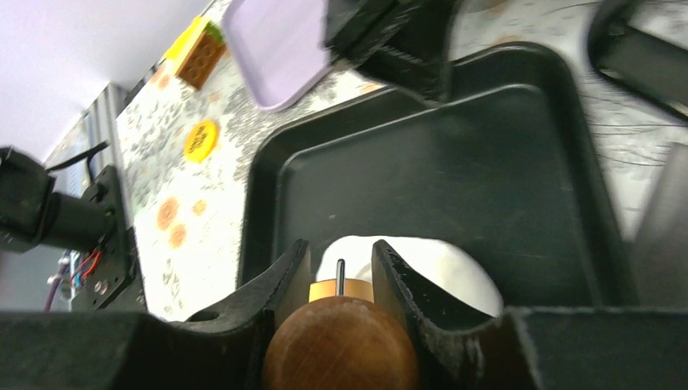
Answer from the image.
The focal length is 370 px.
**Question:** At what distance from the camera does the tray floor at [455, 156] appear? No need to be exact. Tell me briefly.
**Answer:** Close to 24 cm.

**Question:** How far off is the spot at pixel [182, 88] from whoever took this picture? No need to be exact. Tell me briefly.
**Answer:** About 48 cm from the camera.

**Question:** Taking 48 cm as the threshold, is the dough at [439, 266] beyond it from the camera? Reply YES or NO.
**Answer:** NO

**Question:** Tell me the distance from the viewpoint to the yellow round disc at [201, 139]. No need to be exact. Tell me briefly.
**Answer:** 41 cm from the camera.

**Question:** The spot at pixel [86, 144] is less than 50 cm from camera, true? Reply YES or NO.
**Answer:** NO

